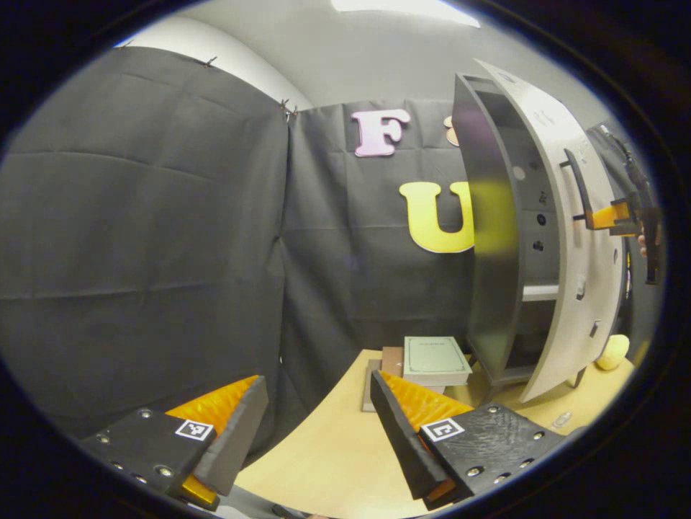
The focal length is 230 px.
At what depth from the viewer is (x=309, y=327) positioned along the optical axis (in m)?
0.995

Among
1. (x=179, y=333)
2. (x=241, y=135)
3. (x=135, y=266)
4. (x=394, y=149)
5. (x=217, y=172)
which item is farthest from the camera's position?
(x=394, y=149)

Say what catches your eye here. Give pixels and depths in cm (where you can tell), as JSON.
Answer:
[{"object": "shelf", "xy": [540, 292]}, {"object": "grey cabinet", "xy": [493, 253], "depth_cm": 49.4}, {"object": "wooden table", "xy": [320, 454]}]

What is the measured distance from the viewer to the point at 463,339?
840 millimetres

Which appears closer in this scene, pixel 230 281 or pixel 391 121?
pixel 230 281

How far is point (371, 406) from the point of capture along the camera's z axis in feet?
1.545

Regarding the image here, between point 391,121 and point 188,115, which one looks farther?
point 391,121

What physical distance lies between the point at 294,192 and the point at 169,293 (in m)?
0.739

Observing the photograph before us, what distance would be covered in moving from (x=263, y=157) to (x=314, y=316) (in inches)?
33.90

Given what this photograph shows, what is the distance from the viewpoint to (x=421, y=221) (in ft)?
2.873

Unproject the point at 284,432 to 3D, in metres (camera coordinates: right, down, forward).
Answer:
(-0.298, 1.104, 0.905)

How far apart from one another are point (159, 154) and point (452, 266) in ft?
3.672

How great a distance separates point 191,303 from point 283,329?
53.8cm

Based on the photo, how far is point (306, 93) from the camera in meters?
1.903

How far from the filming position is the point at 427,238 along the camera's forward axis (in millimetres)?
864

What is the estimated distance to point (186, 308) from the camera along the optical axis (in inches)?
21.67

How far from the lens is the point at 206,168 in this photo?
2.075 ft

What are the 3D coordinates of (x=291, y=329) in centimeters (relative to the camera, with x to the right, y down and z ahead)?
(-24.5, 37.1, 101.2)
